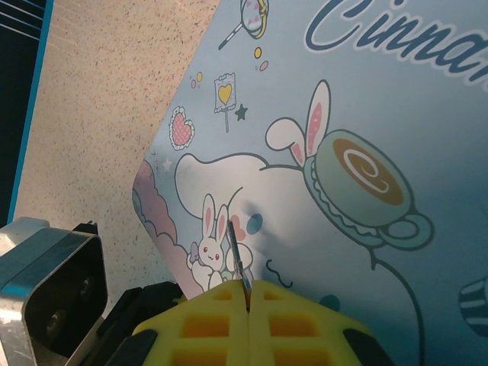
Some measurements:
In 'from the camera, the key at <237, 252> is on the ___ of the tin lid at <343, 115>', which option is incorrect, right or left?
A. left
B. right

B. right

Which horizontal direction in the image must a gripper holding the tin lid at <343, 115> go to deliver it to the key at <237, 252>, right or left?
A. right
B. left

B. left

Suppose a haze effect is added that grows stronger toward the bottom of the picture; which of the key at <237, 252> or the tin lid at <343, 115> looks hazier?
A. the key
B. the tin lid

A. the key

